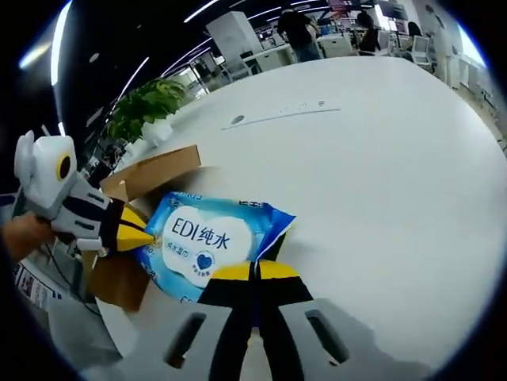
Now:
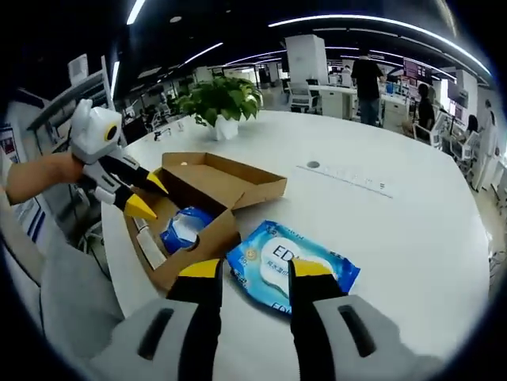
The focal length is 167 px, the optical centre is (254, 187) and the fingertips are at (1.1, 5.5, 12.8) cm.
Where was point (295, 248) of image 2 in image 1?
[195, 215]
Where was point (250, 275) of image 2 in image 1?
[158, 265]
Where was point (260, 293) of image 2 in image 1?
[170, 285]
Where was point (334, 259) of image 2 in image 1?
[250, 212]
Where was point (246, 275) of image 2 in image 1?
[154, 267]
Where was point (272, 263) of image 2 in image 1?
[172, 243]
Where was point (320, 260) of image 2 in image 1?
[227, 221]
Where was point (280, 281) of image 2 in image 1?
[181, 266]
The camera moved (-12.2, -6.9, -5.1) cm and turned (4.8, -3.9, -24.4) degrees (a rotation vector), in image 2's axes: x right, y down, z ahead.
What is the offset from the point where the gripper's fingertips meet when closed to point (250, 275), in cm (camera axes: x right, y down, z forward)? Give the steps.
In image 1: (158, 265)
Lens distortion: too large to triangulate
Depth ≈ 20.5 cm
Right of the camera ≈ -0.5 cm
Down from the camera ≈ 11.8 cm
Offset = (right, down, depth) − fingertips = (-0.5, 11.8, 20.5) − (1.1, 5.5, 12.8) = (-1.6, 6.3, 7.7) cm
Between the fingers? no
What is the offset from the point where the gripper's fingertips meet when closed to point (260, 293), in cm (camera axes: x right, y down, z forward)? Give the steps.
In image 1: (170, 285)
Lens distortion: too large to triangulate
Depth ≈ 18.5 cm
Right of the camera ≈ 0.8 cm
Down from the camera ≈ 13.6 cm
Offset = (right, down, depth) − fingertips = (0.8, 13.6, 18.5) − (1.1, 5.5, 12.8) = (-0.3, 8.1, 5.7) cm
Between the fingers? no
